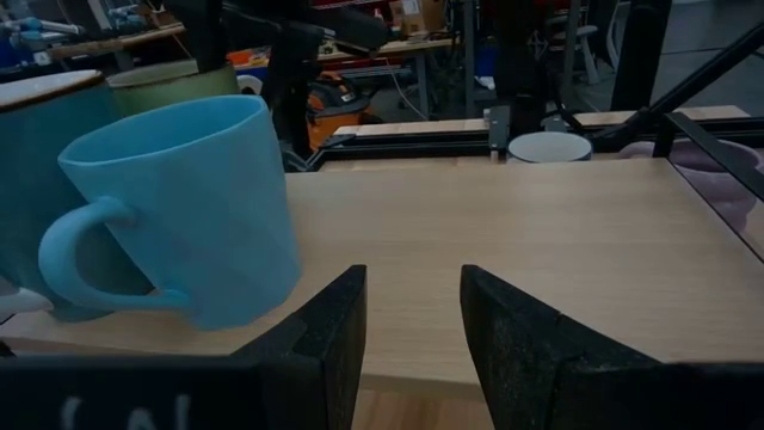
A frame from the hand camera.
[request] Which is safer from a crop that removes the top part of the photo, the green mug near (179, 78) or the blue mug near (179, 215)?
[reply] the blue mug
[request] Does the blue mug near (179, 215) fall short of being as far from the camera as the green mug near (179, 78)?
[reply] yes
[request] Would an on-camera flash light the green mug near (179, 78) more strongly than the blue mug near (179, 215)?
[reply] no
